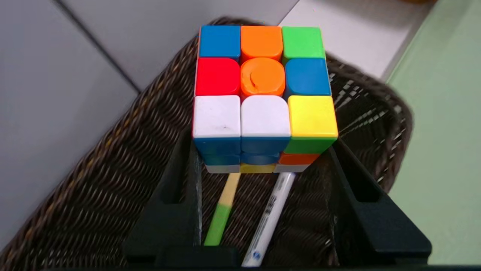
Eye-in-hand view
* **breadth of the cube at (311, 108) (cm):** 1.9
